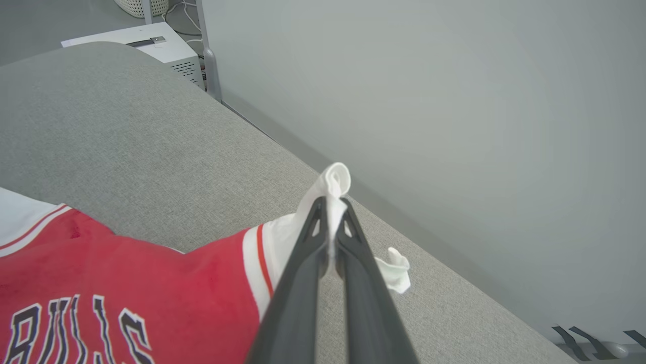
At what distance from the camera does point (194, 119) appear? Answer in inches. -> Approximately 14.8 in.
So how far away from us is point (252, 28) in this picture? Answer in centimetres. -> Approximately 53.1 cm.
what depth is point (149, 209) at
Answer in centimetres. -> The depth is 27.6 cm.
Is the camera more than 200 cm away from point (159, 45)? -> No.
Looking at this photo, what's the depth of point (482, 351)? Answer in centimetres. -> 27.2 cm or so.
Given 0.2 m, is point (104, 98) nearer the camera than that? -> No.
